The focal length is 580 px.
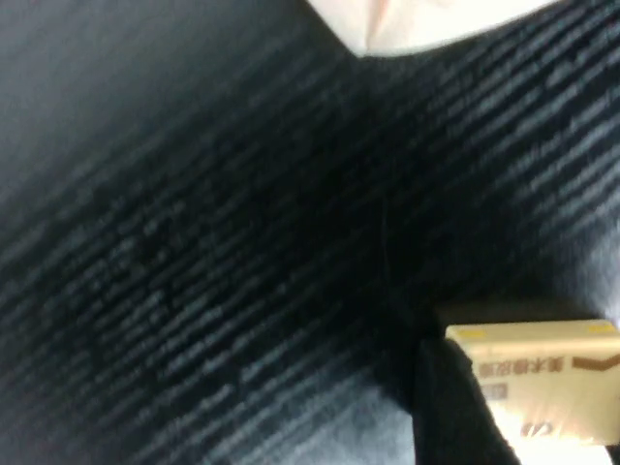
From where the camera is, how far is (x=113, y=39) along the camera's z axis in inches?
4.77

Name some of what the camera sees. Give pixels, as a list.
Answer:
- eraser [543, 388]

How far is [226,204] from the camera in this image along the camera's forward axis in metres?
0.125

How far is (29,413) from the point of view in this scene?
5.48 inches

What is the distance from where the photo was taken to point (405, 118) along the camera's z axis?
0.122 meters

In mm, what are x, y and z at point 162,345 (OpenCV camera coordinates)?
(-33, 24, 133)

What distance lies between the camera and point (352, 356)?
0.437 feet

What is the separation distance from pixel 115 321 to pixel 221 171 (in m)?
0.041

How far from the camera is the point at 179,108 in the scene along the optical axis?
124 mm

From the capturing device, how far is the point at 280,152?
124mm

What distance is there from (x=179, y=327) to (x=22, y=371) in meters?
0.037

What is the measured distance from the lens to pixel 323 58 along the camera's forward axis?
0.394 feet

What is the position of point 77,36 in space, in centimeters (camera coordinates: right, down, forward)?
(-4.7, -4.2, 12.1)

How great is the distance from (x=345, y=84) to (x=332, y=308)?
0.159 feet

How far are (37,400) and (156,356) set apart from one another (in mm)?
31
